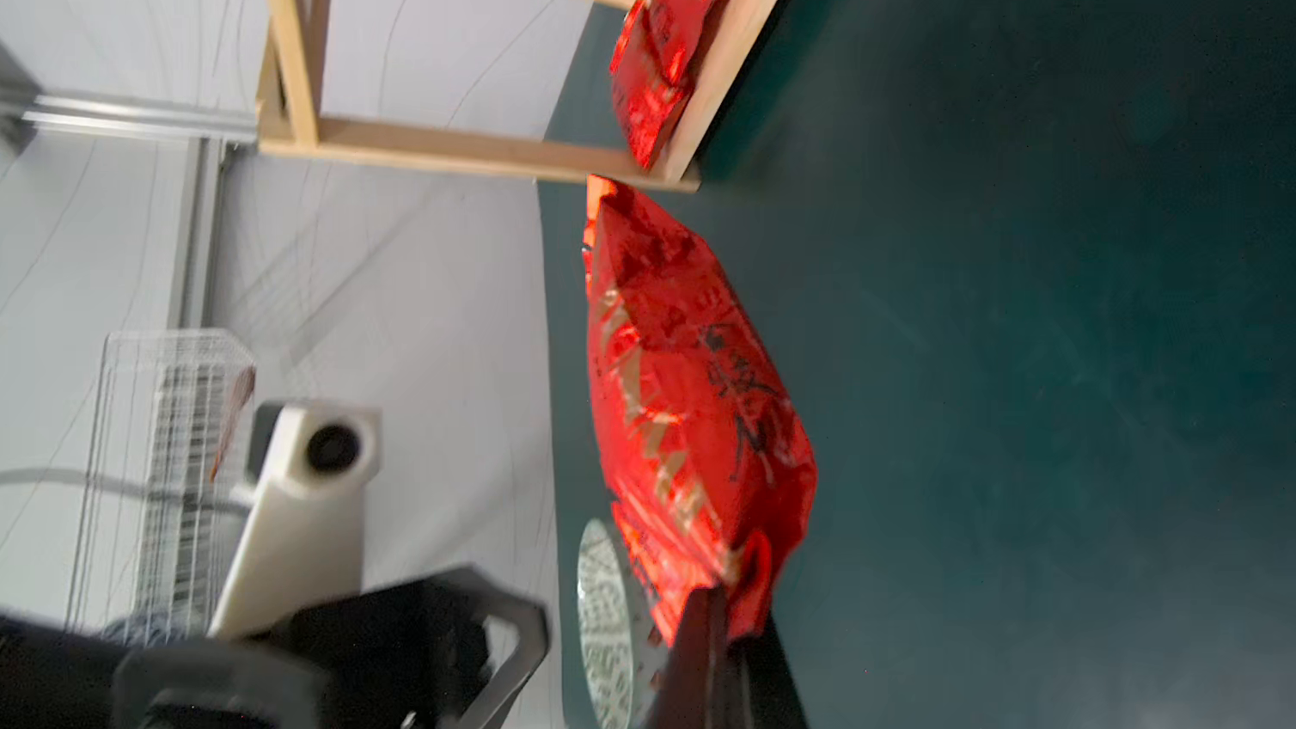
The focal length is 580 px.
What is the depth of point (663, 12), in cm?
33.3
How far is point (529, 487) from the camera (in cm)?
76.2
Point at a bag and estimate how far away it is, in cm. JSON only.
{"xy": [704, 444], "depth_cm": 9.1}
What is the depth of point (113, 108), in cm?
67.6
